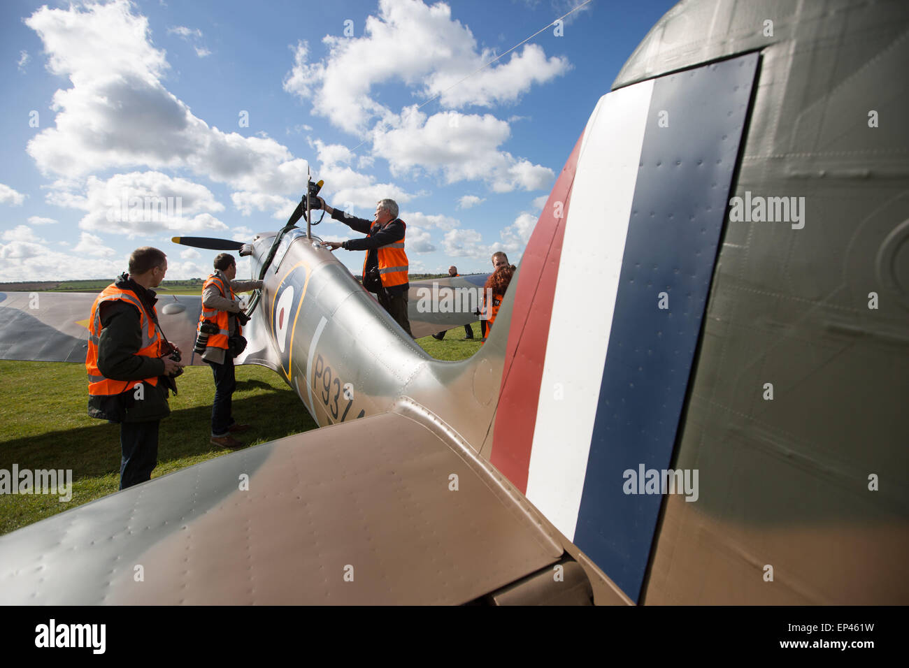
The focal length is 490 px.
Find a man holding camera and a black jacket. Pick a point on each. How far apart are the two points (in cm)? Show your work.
Man holding camera: pixel (131, 362), depth ~ 281.0 cm
Black jacket: pixel (128, 361), depth ~ 280.3 cm
Offset across the image ~ 1.6 cm
Depth offset = 281.0 - 280.3 = 0.7 cm
Total distance = sqrt(offset across the image**2 + depth offset**2) = sqrt(1.6**2 + 0.7**2) = 1.7 cm
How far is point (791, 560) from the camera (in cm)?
139.0
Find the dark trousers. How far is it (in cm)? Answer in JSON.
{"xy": [223, 396], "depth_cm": 458.6}
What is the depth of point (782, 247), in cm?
140.2
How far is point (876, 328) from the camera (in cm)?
129.5
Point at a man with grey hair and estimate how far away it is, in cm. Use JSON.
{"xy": [380, 256], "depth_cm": 471.3}
